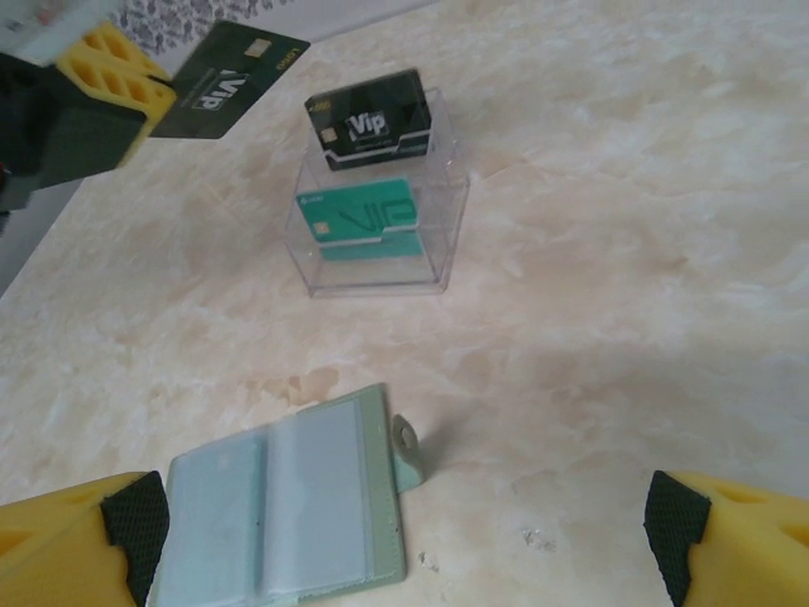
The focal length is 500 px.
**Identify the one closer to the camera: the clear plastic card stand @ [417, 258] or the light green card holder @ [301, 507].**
light green card holder

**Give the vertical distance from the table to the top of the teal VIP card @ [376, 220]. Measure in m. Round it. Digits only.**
0.05

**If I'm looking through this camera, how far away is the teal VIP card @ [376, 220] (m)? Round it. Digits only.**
0.32

